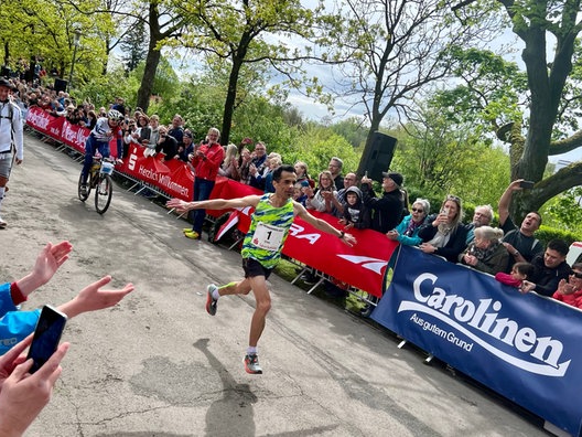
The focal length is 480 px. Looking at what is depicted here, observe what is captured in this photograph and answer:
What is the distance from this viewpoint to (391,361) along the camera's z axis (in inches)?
237

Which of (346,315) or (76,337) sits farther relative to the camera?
(346,315)

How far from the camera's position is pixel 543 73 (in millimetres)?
15655

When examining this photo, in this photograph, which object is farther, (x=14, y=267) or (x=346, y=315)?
(x=346, y=315)

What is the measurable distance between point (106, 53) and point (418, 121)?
27286 mm

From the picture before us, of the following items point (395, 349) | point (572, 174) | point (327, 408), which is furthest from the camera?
point (572, 174)

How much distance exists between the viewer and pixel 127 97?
34.6m

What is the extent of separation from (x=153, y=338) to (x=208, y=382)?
88 centimetres

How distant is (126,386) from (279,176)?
2599 mm

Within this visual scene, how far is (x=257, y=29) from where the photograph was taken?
48.7 feet

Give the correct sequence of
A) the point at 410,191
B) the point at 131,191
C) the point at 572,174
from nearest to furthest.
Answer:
1. the point at 131,191
2. the point at 572,174
3. the point at 410,191

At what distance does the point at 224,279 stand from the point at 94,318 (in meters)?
2.70

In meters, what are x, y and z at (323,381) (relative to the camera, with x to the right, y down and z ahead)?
(0.32, 1.63, 4.87)

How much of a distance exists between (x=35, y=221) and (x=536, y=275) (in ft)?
24.5

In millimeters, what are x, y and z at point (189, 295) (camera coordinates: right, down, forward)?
(-1345, 1008, 6265)

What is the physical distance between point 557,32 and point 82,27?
1063 inches

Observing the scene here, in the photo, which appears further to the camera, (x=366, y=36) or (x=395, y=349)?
(x=366, y=36)

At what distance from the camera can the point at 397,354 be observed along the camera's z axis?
20.7 feet

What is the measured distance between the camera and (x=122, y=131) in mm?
14470

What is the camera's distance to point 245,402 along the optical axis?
13.4 feet

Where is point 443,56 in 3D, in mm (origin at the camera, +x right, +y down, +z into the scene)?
(5095, -5423, 16626)

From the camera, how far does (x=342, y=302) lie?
7.97 m

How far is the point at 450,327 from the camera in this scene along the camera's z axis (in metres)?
6.21
